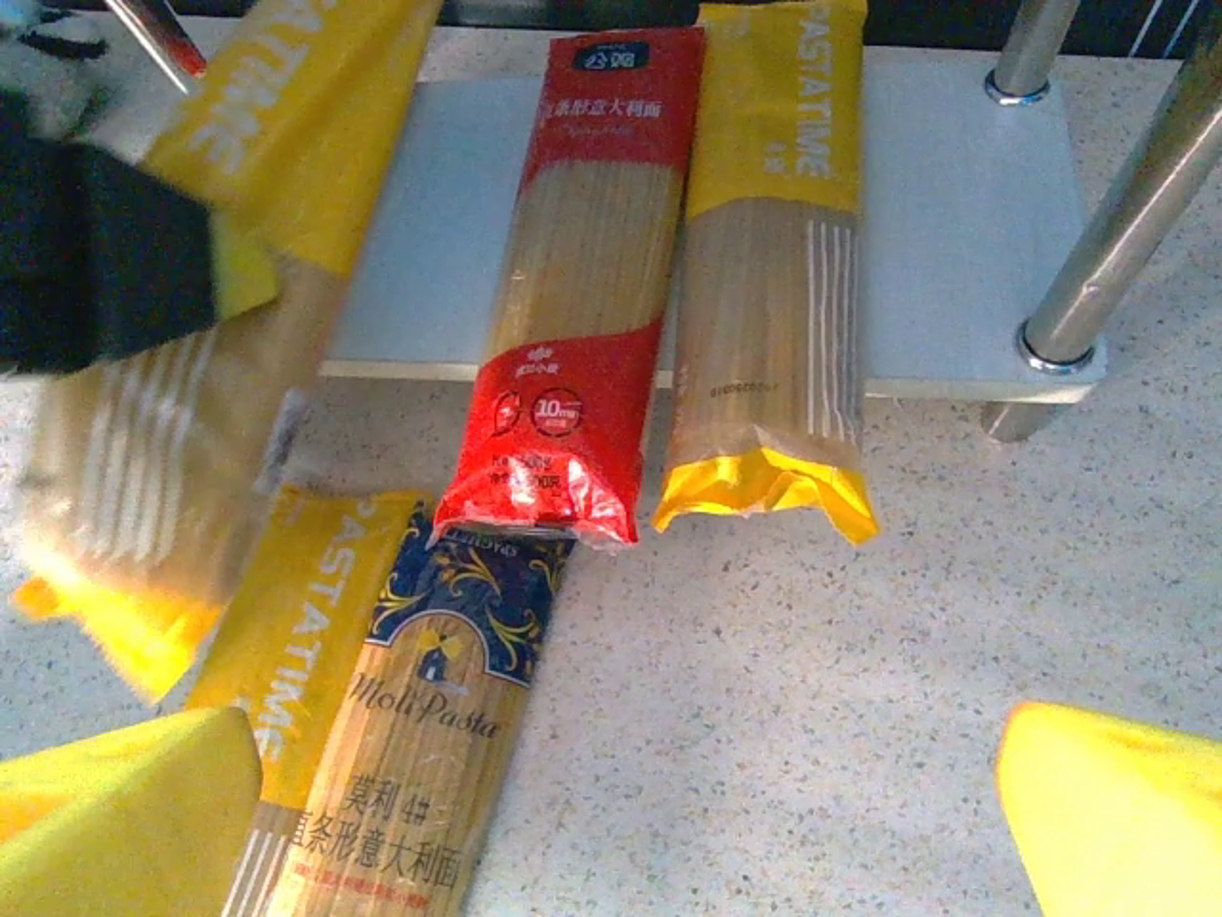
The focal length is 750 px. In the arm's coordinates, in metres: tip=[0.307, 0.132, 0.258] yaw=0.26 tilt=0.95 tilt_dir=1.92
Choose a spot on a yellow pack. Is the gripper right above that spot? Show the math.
Yellow pack: at (766, 434)
Spot straight below the gripper: (697, 827)
Gap right in the picture: about 0.037 m
Gap up in the picture: about 0.126 m
Picture right, in the arm's axes = (cos(yaw), sin(yaw)) = (cos(0.26), sin(0.26)) = (0.966, 0.257)
Picture up, in the arm's axes = (-sin(yaw), cos(yaw)) = (-0.257, 0.966)
Move = gap right * picture right + gap up * picture up = 0.037 * (0.966, 0.257) + 0.126 * (-0.257, 0.966) = (0.003, 0.131) m
New position = tip + move = (0.307, 0.132) + (0.003, 0.131) = (0.310, 0.263) m
Length of the move = sqrt(0.003^2 + 0.131^2) = 0.131 m
Lined up (within 0.02 m)? 0.131 >= 0.02, so no
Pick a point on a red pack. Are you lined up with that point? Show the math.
Red pack: at (548, 459)
Spot straight below the gripper: (697, 827)
Gap right in the picture: about -0.045 m
Gap up in the picture: about 0.124 m
Picture right, in the arm's axes = (cos(yaw), sin(yaw)) = (cos(0.26), sin(0.26)) = (0.966, 0.257)
Picture up, in the arm's axes = (-sin(yaw), cos(yaw)) = (-0.257, 0.966)
Move = gap right * picture right + gap up * picture up = -0.045 * (0.966, 0.257) + 0.124 * (-0.257, 0.966) = (-0.075, 0.108) m
New position = tip + move = (0.307, 0.132) + (-0.075, 0.108) = (0.232, 0.240) m
Length of the move = sqrt((-0.075)^2 + 0.108^2) = 0.131 m
Lined up (within 0.02 m)? 0.131 >= 0.02, so no
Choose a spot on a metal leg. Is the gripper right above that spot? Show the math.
Metal leg: at (1037, 37)
Spot straight below the gripper: (697, 827)
Gap right in the picture: about 0.184 m
Gap up in the picture: about 0.328 m
Picture right, in the arm's axes = (cos(yaw), sin(yaw)) = (cos(0.26), sin(0.26)) = (0.966, 0.257)
Picture up, in the arm's axes = (-sin(yaw), cos(yaw)) = (-0.257, 0.966)
Move = gap right * picture right + gap up * picture up = 0.184 * (0.966, 0.257) + 0.328 * (-0.257, 0.966) = (0.093, 0.364) m
New position = tip + move = (0.307, 0.132) + (0.093, 0.364) = (0.400, 0.496) m
Length of the move = sqrt(0.093^2 + 0.364^2) = 0.376 m
Lined up (within 0.02 m)? 0.376 >= 0.02, so no
